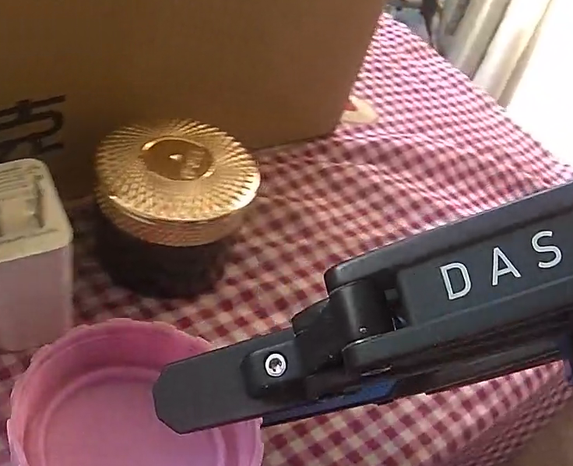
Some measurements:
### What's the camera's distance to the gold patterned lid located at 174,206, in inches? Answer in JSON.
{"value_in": 7.0}

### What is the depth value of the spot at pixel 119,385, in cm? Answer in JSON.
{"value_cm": 14.5}

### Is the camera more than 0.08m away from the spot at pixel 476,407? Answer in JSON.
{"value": true}

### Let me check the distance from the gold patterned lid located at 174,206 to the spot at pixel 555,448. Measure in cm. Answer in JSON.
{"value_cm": 24.6}

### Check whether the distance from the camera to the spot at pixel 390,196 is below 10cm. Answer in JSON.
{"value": false}

